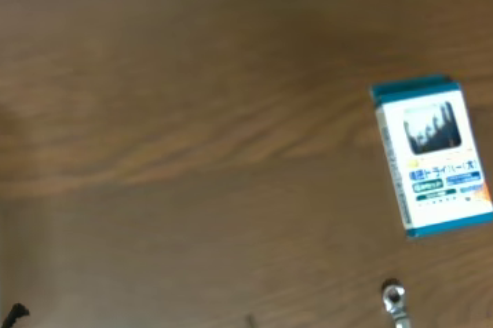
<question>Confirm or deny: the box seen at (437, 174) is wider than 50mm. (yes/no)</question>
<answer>yes</answer>
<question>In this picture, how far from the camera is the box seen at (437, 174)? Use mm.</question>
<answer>397mm</answer>
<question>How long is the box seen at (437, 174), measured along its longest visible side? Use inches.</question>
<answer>5.8in</answer>
